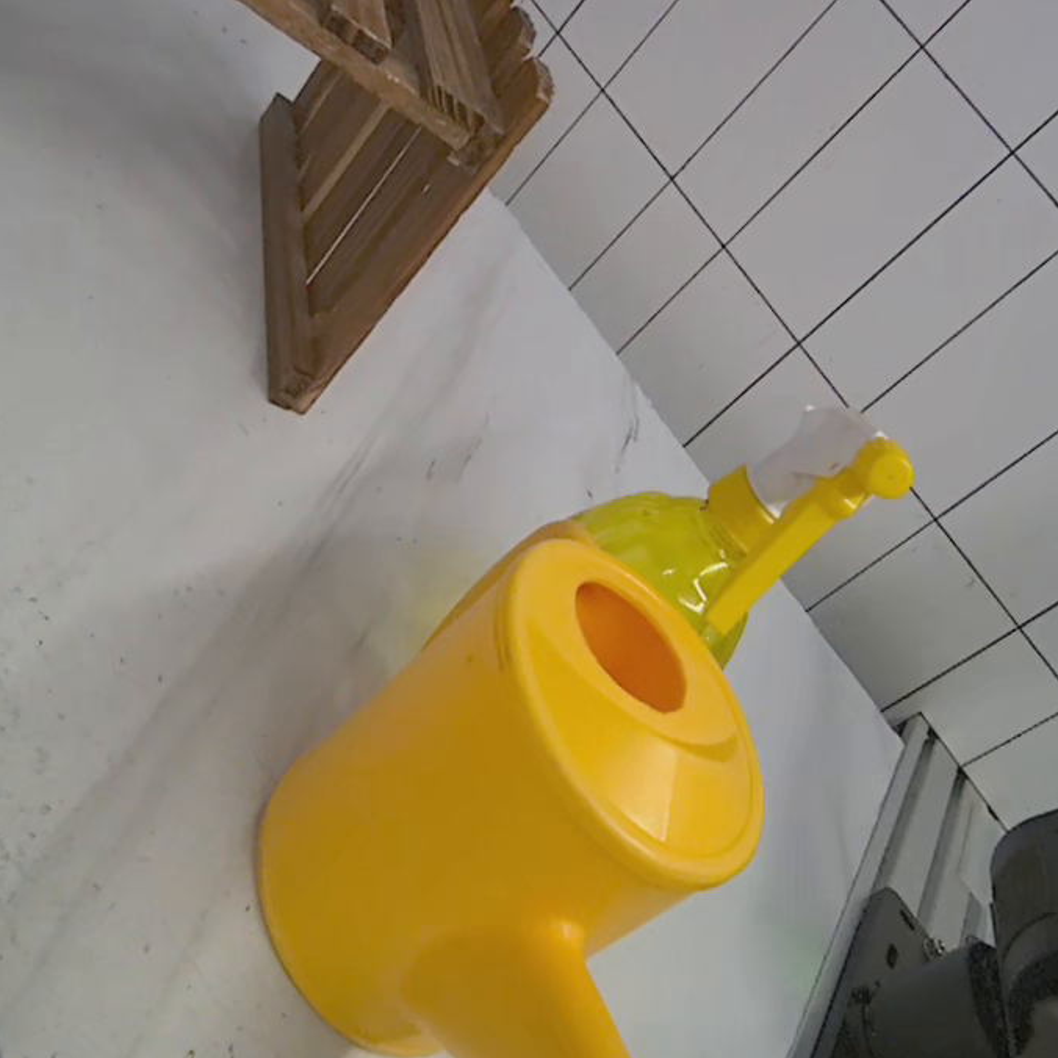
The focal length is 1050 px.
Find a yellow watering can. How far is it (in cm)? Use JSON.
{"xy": [531, 797], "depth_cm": 24.5}
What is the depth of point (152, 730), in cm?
31.3
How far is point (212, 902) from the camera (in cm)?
29.4
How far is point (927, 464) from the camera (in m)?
0.685
